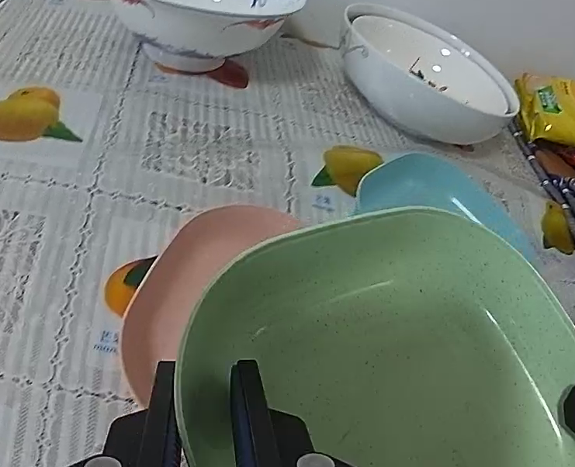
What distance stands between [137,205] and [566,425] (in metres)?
0.244

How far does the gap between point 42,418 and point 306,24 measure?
0.473m

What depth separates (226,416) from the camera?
0.397ft

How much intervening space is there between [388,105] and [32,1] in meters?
0.362

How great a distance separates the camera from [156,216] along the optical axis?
26.9 centimetres

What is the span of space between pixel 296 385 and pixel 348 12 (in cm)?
39.2

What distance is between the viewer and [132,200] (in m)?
0.270

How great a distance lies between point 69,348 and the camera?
0.201 metres

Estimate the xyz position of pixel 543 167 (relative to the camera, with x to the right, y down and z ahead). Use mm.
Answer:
(302, -77, 497)

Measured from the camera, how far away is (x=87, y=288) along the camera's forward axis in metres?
0.225

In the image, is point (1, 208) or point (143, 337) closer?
point (143, 337)

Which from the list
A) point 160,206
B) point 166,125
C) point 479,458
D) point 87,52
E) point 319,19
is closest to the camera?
point 479,458

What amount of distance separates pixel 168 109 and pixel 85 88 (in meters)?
0.066

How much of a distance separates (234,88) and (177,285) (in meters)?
0.216

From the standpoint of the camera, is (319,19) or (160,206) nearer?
(160,206)

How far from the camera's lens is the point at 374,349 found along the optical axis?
15.1 cm

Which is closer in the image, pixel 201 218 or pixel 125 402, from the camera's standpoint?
pixel 125 402

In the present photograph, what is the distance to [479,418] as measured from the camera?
0.486ft

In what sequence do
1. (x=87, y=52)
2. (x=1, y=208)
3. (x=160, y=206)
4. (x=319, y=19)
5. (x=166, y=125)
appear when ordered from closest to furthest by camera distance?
(x=1, y=208)
(x=160, y=206)
(x=166, y=125)
(x=87, y=52)
(x=319, y=19)

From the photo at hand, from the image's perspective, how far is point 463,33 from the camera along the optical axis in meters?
0.534

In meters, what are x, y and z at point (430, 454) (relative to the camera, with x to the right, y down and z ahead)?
(0.048, 0.069, 0.138)

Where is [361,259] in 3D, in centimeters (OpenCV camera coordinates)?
(2.5, 0.8, 15.7)

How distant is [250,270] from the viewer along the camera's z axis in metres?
0.133
